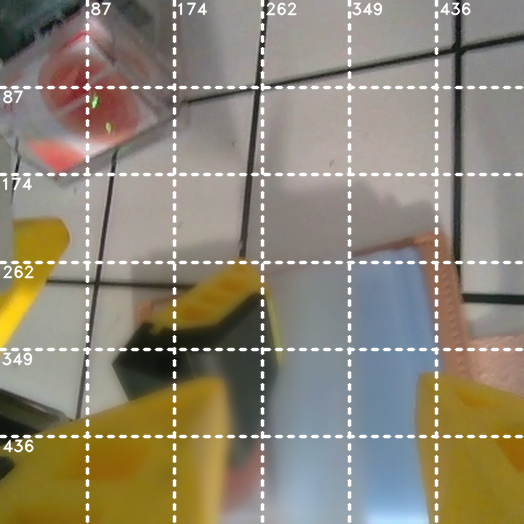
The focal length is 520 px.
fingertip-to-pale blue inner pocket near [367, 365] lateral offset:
Right: 0.02 m
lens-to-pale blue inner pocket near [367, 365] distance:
0.20 m
